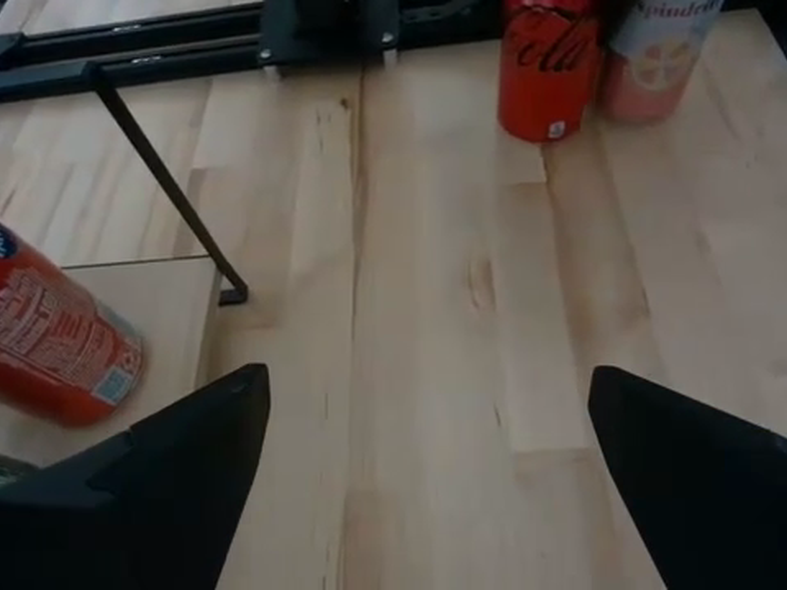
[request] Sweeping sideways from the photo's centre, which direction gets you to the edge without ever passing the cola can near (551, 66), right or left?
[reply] left
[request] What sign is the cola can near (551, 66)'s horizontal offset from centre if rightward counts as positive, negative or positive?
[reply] positive
